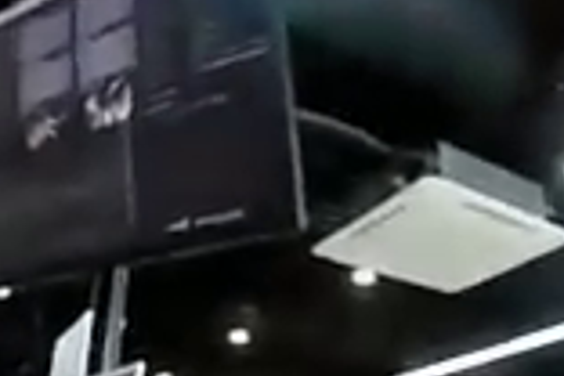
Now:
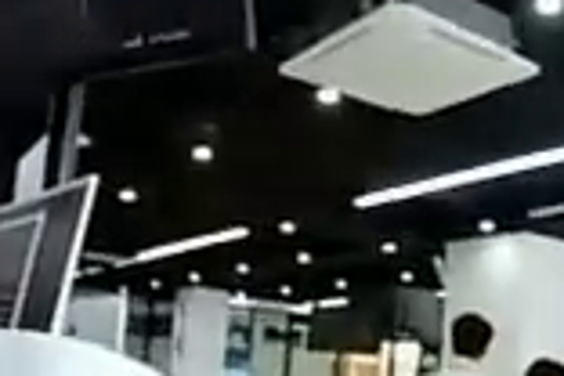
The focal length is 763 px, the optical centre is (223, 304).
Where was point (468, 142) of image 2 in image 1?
[503, 315]
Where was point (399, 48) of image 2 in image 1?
[433, 224]
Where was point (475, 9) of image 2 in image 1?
[506, 178]
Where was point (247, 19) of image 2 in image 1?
[295, 195]
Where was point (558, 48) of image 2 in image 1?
out of view
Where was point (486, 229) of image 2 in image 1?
out of view
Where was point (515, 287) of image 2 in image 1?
out of view
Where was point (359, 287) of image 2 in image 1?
out of view
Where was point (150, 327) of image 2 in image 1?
out of view
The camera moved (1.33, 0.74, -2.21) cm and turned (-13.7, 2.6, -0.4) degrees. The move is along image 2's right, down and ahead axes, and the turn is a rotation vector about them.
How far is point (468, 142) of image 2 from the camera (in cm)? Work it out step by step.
Same point in image 1: (503, 315)
Lens distortion: too large to triangulate
Depth ≈ 473.6 cm
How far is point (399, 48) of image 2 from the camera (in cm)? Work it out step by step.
Same point in image 1: (433, 224)
Lens distortion: too large to triangulate
Depth ≈ 318.1 cm
